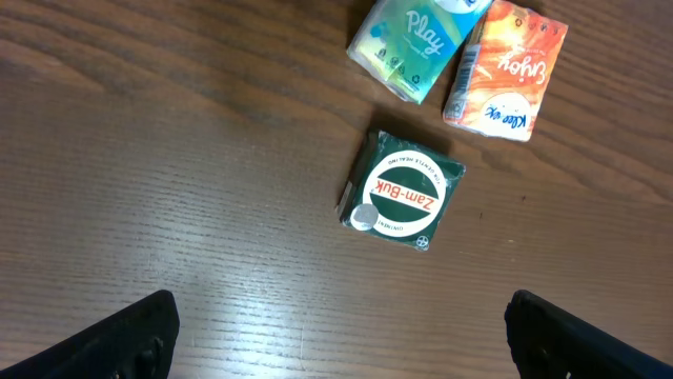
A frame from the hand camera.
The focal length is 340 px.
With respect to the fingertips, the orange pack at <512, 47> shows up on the right side of the frame.
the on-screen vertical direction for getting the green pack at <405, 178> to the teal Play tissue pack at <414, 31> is up
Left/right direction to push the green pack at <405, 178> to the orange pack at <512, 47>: right.
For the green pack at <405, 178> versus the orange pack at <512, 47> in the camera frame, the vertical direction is down.
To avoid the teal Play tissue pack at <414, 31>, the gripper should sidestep left.
